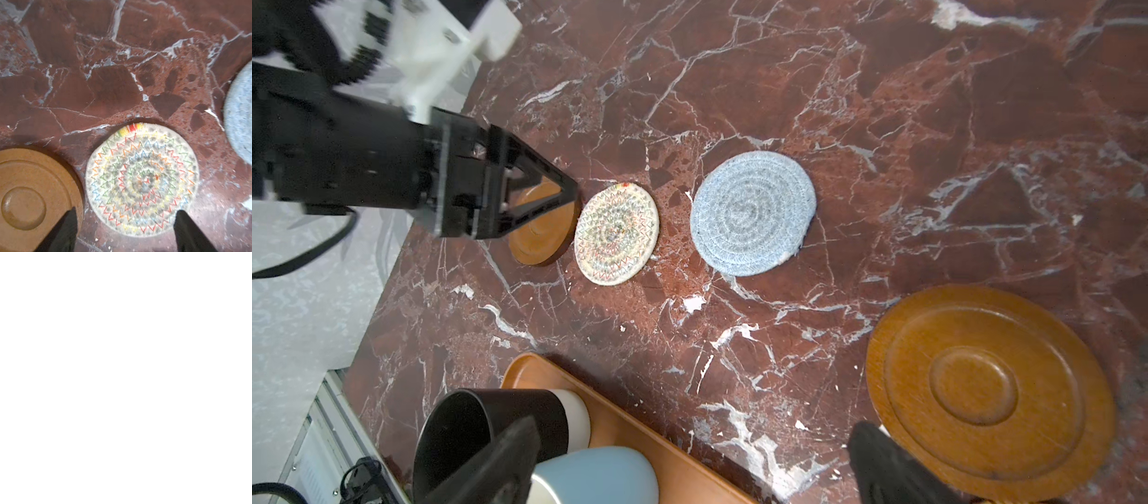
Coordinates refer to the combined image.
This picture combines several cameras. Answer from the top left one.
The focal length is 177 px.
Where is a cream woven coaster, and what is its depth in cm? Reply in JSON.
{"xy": [142, 178], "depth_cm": 16.6}
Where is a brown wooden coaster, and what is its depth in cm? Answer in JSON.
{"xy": [17, 206], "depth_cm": 16.3}
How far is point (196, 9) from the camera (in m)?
0.154
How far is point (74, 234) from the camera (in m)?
0.093
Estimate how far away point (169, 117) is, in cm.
16.6
